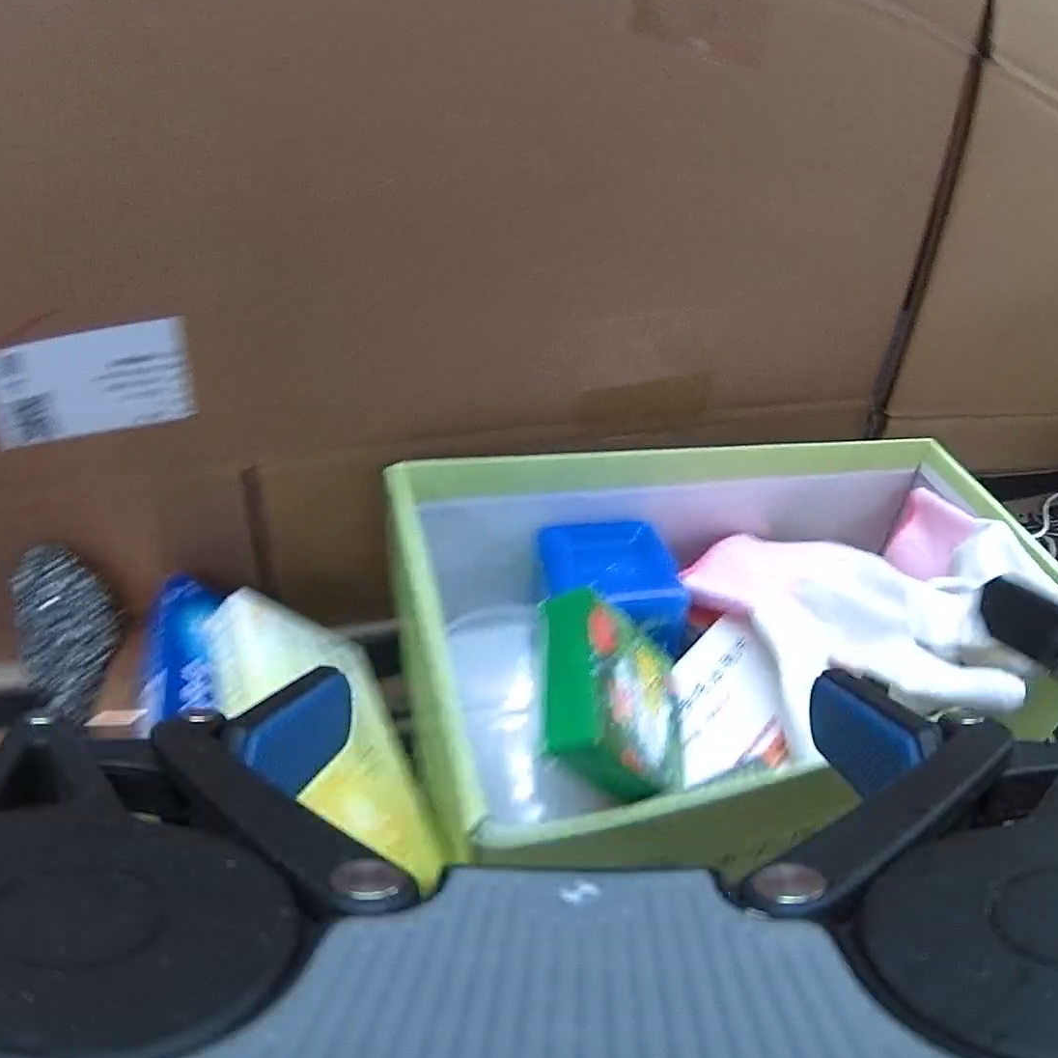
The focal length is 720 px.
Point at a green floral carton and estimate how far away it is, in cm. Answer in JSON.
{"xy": [609, 703], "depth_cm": 20.9}
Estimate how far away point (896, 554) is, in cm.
36.2
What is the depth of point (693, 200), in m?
0.271
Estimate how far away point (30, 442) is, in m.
0.211
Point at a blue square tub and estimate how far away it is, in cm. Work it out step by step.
Pixel: (609, 553)
Edge pixels: (537, 533), (689, 602)
Apparent size = sqrt((689 - 537)**2 + (602 - 533)**2) = 167 px
Physical size ~ 6.9 cm
Distance from the camera = focal length * physical size / apparent size = 720 * 6.9 / 167 = 29.7 cm
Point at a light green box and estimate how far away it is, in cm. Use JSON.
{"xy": [643, 823], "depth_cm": 16.6}
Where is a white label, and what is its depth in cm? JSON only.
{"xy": [88, 379], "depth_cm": 21.1}
